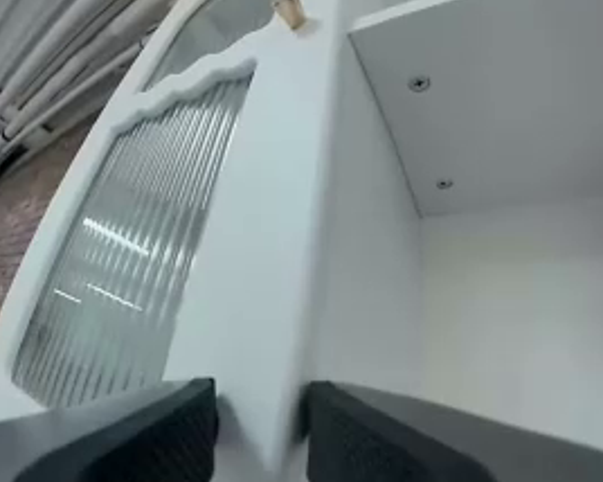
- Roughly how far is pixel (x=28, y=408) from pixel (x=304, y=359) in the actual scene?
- Straight line: 18.7 cm.
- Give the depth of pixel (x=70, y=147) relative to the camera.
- About 149.8 cm.
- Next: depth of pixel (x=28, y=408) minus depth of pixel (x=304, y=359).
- 4.5 cm behind.
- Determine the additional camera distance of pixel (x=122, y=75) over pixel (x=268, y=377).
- Estimated 126.5 cm.
